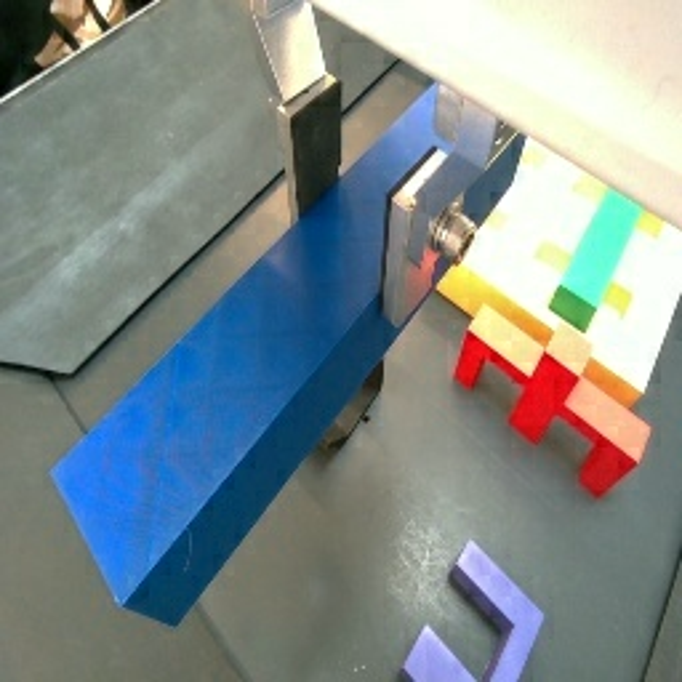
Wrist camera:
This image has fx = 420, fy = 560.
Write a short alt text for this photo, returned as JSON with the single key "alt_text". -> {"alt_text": "A gripper around a long block, with several colorful shaped pieces on a dark gray surface nearby."}
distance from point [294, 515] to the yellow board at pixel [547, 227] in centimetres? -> 35.1 centimetres.
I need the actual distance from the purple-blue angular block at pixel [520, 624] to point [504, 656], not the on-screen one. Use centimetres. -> 2.2 centimetres.
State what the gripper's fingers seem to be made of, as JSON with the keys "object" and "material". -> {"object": "gripper fingers", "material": "metal"}
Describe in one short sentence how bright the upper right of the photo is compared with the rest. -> The upper right is very bright and looks washed out compared with the rest of the photo.
